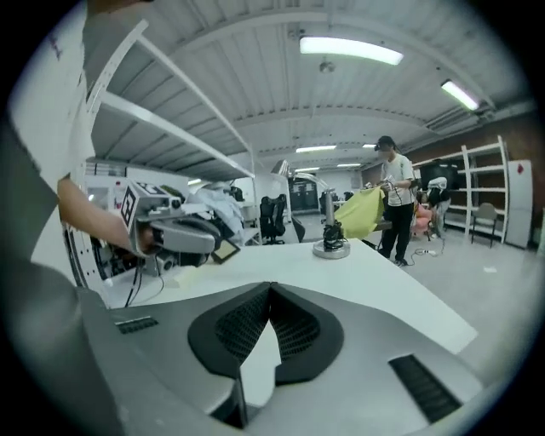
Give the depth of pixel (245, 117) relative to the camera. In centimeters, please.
229.5 cm

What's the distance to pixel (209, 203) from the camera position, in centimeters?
79.6 cm

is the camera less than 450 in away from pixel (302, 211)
yep

